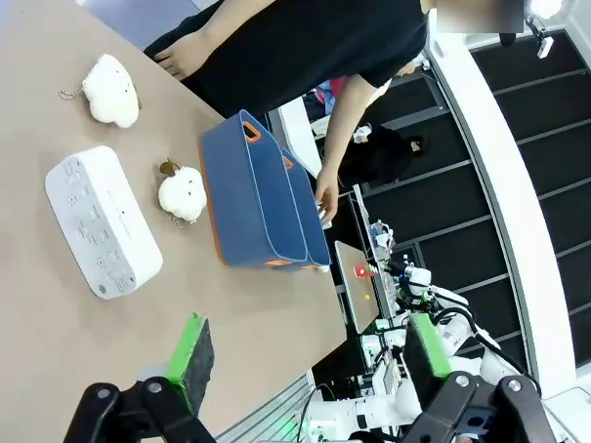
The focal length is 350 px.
camera depth of the spot at (156,94)	523 mm
range to the spot at (251,30)	701 mm
which nearer the spot at (383,240) or the spot at (19,168)	the spot at (19,168)
the spot at (58,351) or the spot at (378,367) in front	the spot at (58,351)
camera range to the spot at (421,422)	76 mm
Euclidean distance the spot at (58,351) to the spot at (421,422)	300 mm
